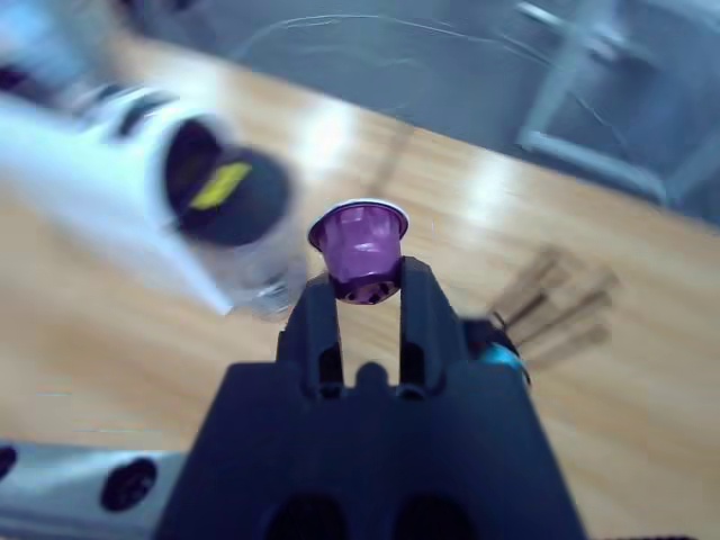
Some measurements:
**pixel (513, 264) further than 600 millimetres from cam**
No

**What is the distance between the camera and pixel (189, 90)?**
~566 millimetres

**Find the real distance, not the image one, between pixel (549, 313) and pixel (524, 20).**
~2786 millimetres

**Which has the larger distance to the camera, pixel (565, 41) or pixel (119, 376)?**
Pixel (565, 41)

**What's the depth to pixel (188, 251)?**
~259 millimetres

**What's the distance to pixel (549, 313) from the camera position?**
~426 millimetres

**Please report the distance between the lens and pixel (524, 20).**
~2292 millimetres

